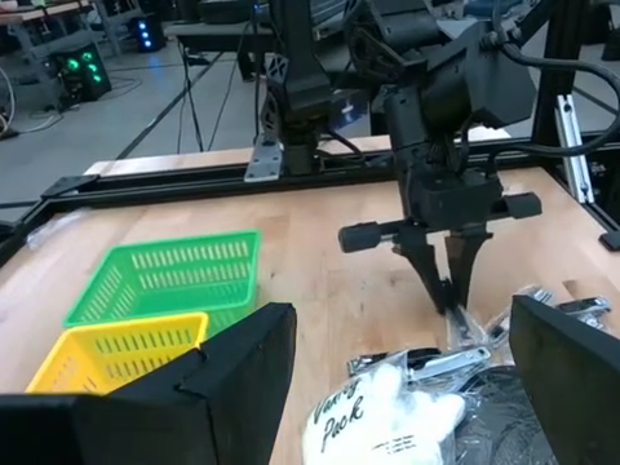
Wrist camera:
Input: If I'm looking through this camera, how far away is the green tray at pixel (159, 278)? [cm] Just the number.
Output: 43.3
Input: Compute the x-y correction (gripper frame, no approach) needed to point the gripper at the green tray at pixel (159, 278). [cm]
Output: left by 22.2 and down by 13.3
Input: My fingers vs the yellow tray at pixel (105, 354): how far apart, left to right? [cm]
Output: left by 21.8
